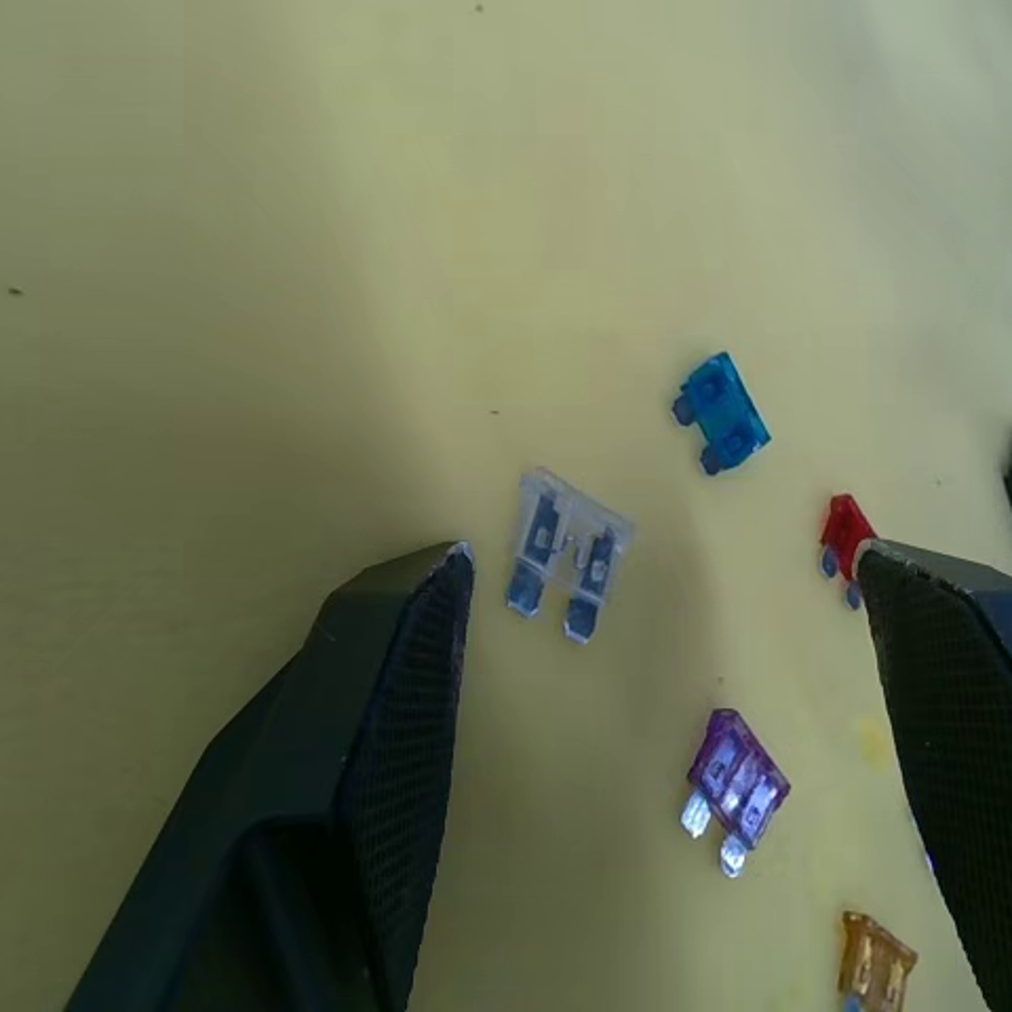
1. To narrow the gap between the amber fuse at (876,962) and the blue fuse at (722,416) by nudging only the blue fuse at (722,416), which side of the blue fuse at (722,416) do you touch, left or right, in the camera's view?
left
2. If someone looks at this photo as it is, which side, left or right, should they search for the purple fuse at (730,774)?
right
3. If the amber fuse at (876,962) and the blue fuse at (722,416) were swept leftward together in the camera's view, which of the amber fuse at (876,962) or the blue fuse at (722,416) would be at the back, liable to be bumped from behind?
the amber fuse
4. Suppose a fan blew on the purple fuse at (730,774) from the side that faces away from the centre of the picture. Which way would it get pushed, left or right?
left
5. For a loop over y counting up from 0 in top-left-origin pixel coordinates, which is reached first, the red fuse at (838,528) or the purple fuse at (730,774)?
the red fuse
